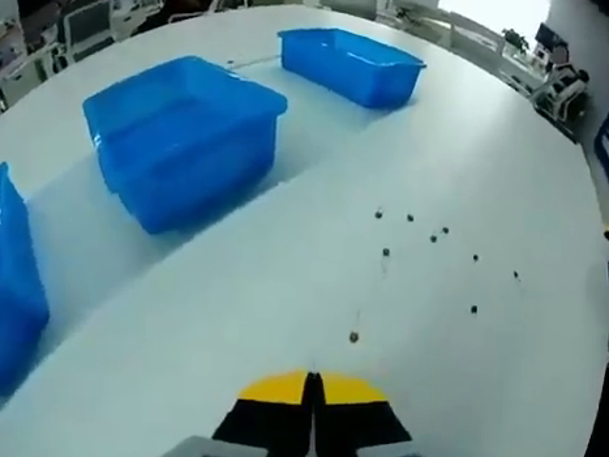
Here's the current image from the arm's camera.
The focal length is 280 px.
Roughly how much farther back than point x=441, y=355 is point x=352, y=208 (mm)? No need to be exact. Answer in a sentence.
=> The front-to-back separation from point x=441, y=355 back to point x=352, y=208 is 59 millimeters.
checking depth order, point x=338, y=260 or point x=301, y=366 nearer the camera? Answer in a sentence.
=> Between point x=338, y=260 and point x=301, y=366, the one that comes first in depth is point x=301, y=366.
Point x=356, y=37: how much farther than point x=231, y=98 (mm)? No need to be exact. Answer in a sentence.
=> Seen from the camera, point x=356, y=37 lies further off than point x=231, y=98 by about 124 millimeters.
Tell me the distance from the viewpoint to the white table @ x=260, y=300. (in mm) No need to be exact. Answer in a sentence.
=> The white table @ x=260, y=300 sits 145 millimeters from the camera.
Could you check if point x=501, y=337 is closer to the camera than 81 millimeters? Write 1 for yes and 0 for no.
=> 0
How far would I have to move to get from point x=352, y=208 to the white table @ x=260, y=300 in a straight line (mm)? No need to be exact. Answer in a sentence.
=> Measured in 3D, the distance from point x=352, y=208 to the white table @ x=260, y=300 is 92 millimeters.
